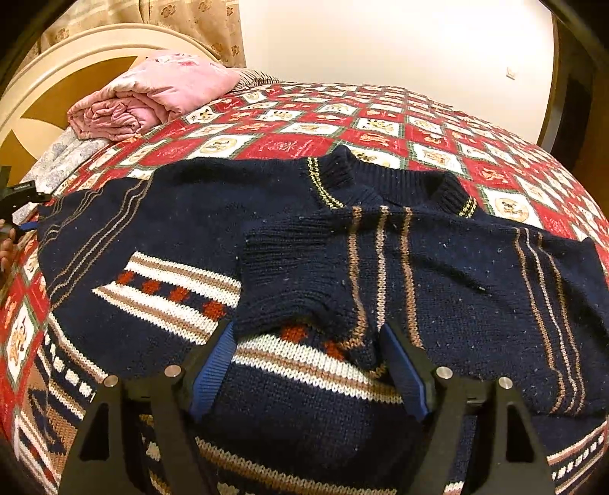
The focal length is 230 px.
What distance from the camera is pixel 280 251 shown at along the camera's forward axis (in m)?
0.132

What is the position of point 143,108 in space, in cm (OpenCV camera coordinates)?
(-43.9, -41.2, 40.7)

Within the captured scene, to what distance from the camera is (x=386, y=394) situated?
90mm

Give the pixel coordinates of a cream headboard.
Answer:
(76, 50)

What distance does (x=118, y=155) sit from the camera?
322 mm

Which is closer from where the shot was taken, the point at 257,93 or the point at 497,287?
the point at 497,287

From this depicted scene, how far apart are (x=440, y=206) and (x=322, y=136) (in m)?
0.188

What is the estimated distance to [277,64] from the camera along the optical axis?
1229 millimetres

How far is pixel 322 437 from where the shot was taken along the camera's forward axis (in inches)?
2.99

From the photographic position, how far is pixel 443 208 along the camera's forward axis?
0.166 meters

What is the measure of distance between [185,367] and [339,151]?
0.640 ft

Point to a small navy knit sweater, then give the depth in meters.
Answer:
[198,236], 0.150 meters

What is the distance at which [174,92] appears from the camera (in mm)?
416

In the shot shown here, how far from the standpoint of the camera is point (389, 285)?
0.129 metres

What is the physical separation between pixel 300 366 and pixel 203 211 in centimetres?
13.4

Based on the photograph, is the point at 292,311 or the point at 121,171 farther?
the point at 121,171

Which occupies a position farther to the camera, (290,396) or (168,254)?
(168,254)

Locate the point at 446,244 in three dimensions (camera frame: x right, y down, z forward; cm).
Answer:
(9.7, -1.3, 14.2)

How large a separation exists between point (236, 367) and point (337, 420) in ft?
0.167
